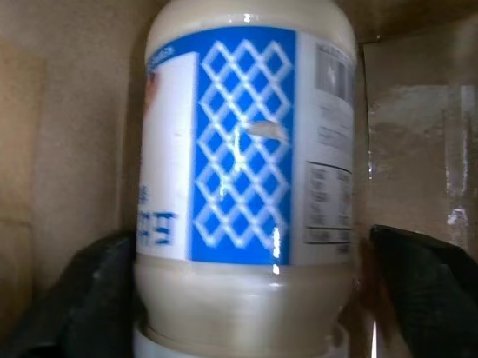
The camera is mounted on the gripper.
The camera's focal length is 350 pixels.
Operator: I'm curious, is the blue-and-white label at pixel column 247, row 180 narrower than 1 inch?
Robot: no
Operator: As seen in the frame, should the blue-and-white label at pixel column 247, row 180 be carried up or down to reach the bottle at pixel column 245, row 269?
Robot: down
